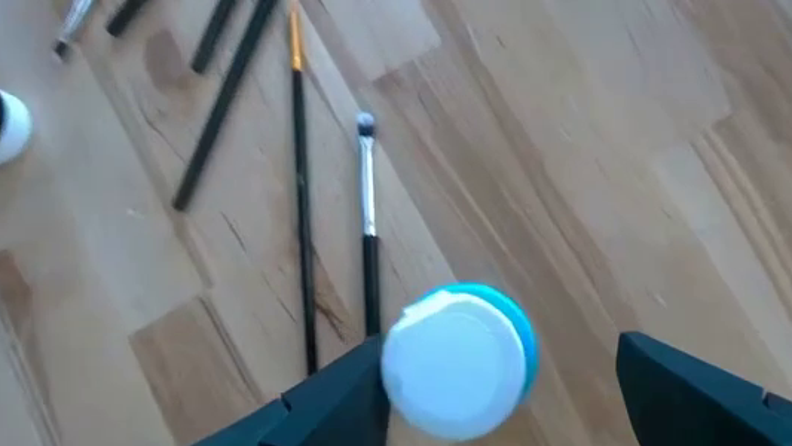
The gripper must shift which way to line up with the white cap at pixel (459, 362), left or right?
left
